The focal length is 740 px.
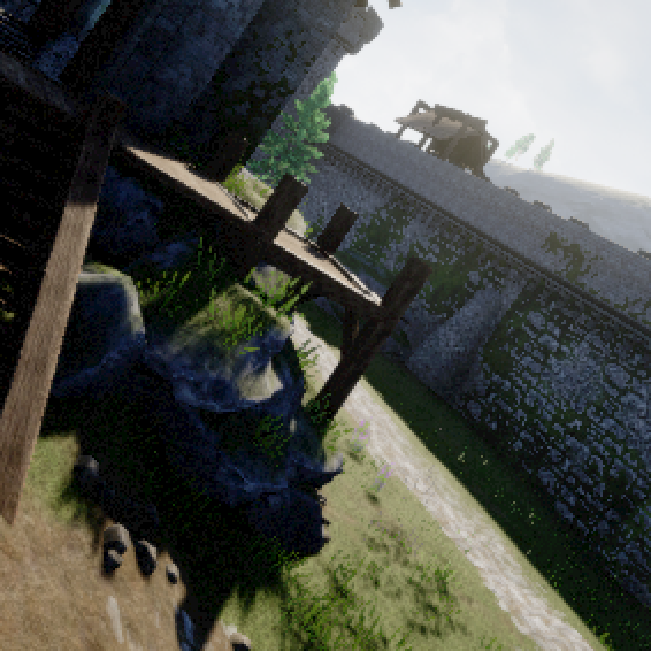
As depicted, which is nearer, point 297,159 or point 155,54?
point 155,54

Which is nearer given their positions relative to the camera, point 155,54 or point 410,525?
point 155,54

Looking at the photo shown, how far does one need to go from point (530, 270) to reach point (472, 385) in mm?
6056

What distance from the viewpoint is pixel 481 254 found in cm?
3829

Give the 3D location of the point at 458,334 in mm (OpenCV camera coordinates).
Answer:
(6481, 148, 36171)

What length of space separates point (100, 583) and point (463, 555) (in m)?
12.3

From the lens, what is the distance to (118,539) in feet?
25.4

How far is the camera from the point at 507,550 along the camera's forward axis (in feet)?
68.3

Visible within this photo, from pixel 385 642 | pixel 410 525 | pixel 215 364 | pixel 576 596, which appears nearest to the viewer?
pixel 215 364

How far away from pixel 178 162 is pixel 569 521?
2309 cm

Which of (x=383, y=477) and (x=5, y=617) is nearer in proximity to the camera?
(x=5, y=617)

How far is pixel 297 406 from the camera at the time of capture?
12.5 m

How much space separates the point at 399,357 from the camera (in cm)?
3776

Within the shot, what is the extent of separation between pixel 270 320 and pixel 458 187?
32.7m

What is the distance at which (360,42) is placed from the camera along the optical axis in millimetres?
49315

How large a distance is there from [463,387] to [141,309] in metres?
28.5

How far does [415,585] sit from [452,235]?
28.0 metres

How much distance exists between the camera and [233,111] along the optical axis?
16.1 metres

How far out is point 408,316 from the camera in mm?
37989

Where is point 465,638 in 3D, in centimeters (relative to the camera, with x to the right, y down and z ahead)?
(251, 526, 1441)

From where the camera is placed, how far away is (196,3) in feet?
38.9

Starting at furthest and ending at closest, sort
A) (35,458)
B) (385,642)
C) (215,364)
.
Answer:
(385,642) → (215,364) → (35,458)

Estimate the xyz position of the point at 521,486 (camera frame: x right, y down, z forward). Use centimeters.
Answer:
(736, 564, 2924)
